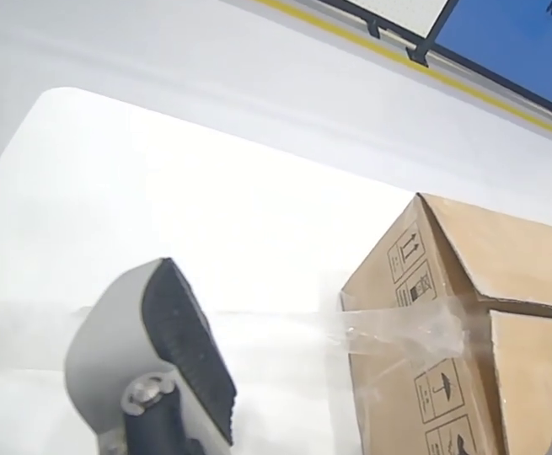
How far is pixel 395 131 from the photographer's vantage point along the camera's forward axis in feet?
6.039

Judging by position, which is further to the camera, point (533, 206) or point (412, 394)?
point (533, 206)

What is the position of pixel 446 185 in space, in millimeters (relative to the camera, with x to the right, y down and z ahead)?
(745, -196, 1707)

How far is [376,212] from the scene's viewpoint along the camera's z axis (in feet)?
1.725

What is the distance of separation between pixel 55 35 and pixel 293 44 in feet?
3.093

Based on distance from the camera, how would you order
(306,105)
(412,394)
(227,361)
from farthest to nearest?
(306,105)
(227,361)
(412,394)

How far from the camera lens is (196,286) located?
1.284 ft

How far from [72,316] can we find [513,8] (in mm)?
2598

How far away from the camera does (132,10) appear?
68.46 inches

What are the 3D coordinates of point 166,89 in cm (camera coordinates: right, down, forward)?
(-35.9, -46.1, 152.7)

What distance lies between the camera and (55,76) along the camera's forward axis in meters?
1.401

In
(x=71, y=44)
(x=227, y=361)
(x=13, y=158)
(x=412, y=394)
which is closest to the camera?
(x=412, y=394)

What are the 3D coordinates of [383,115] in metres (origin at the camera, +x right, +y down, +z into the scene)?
(0.492, -0.526, 1.878)

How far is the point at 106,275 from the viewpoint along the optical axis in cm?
37.6

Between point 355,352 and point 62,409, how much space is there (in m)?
0.228

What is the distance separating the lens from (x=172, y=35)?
5.658 feet

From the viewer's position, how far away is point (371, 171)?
1.604 metres

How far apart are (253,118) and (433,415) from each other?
4.748 feet

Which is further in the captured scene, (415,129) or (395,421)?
(415,129)

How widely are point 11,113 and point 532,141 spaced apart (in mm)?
2475

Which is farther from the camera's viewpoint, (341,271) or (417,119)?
(417,119)

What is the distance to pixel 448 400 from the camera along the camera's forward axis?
8.82 inches

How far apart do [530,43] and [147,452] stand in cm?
285.0
